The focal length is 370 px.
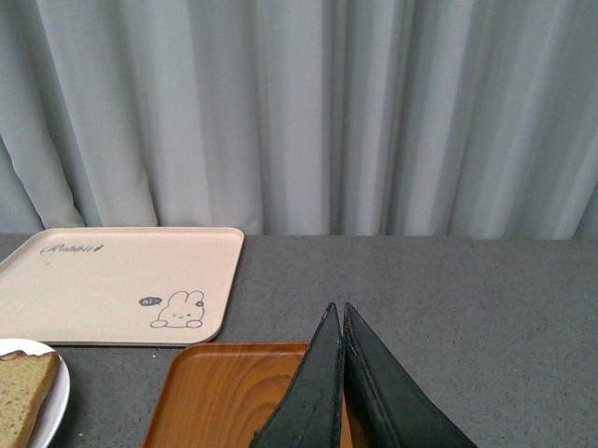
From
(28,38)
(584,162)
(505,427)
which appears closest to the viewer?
(505,427)

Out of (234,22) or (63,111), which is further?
(63,111)

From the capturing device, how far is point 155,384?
0.408 metres

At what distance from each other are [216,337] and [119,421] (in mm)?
136

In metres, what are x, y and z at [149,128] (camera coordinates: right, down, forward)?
(-0.237, -0.159, 0.588)

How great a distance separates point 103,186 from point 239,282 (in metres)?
0.288

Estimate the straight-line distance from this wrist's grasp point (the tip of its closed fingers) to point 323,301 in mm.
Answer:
431

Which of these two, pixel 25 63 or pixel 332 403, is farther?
pixel 25 63

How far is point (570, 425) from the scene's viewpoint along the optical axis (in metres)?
0.363

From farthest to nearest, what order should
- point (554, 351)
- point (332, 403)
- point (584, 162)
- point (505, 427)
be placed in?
point (584, 162)
point (554, 351)
point (505, 427)
point (332, 403)

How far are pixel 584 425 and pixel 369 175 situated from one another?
0.416m

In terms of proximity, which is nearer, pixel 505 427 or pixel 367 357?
pixel 367 357

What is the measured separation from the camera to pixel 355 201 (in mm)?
658

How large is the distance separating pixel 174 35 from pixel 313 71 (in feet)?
0.641

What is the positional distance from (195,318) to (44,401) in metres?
0.179

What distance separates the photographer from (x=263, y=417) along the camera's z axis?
0.370 metres

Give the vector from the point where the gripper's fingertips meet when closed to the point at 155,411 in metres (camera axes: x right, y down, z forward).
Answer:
(-0.151, 0.159, 0.266)

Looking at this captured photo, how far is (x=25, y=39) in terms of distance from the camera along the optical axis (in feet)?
1.719

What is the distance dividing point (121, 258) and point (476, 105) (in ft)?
2.057

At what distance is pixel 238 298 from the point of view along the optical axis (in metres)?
0.531

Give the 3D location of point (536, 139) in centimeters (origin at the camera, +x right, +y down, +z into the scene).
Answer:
(37.9, -14.2, 58.8)

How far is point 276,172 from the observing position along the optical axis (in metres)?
0.623

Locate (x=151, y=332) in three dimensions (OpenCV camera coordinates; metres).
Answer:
(-0.188, 0.133, 0.471)

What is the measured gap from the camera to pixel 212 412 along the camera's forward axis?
0.375m

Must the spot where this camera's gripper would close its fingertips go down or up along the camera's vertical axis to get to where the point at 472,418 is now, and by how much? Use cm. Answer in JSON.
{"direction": "down", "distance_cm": 16.8}

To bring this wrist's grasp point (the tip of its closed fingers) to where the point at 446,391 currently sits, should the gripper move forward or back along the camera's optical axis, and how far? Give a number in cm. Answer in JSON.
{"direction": "forward", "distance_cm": 29.6}

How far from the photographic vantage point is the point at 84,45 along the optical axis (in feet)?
1.639
